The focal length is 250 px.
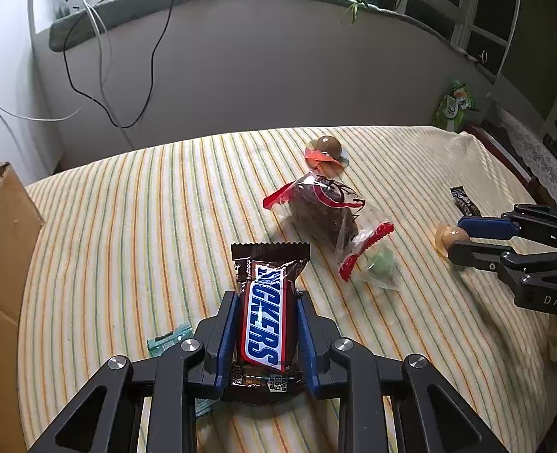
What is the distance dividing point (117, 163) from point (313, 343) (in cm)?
21.9

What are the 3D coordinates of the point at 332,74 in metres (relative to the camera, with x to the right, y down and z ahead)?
(0.139, -0.381, 0.524)

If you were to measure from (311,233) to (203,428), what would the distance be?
126mm

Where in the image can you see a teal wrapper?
(170,340)

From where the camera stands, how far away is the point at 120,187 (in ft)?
0.552

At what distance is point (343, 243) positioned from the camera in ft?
0.447

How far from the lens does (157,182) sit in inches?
6.87

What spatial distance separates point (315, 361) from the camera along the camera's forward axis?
0.069 meters

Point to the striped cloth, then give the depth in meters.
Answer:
(132,229), 0.145 meters

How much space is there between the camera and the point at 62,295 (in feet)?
0.349

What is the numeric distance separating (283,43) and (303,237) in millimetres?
492

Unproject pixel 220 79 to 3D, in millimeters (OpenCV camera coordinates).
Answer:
(-121, -319, 455)

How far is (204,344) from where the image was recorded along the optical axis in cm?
7.5

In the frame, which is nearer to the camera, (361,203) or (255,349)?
(255,349)

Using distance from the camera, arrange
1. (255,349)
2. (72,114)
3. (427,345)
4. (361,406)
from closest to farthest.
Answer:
(361,406) → (255,349) → (427,345) → (72,114)

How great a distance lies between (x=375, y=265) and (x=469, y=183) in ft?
0.719

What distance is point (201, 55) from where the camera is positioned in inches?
15.71

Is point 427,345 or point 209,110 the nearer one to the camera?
point 427,345

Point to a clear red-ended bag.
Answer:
[320, 213]

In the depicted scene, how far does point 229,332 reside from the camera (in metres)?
0.084

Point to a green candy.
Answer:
(378, 261)
